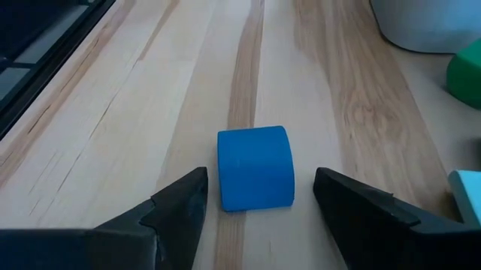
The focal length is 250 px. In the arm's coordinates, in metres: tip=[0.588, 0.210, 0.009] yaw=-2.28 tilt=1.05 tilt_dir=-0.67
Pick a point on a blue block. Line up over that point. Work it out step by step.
Blue block: at (254, 156)
Spot straight below the gripper: (267, 177)
Offset right in the image ≈ -0.005 m
Offset up in the image ≈ -0.005 m, ignoring height (the point only appears above the landing spot because of the viewpoint)
Image right, in the arm's axes = (cos(yaw), sin(yaw)) = (cos(-2.28), sin(-2.28)) = (-0.651, -0.759)
Image up, in the arm's axes = (-sin(yaw), cos(yaw)) = (0.759, -0.651)
Move = offset right × image right + offset up × image up = -0.005 × (-0.651, -0.759) + (-0.005) × (0.759, -0.651) = (-0.001, 0.007) m
New position = tip + move = (0.588, 0.210) + (-0.001, 0.007) = (0.587, 0.217) m
Distance to move = √((-0.001)² + 0.007²) = 0.007 m
Already lined up (within 0.02 m)? 0.007 < 0.02, so yes
